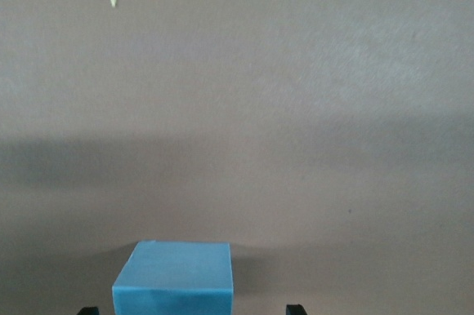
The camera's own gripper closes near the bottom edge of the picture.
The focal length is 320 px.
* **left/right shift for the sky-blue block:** left 0.009 metres
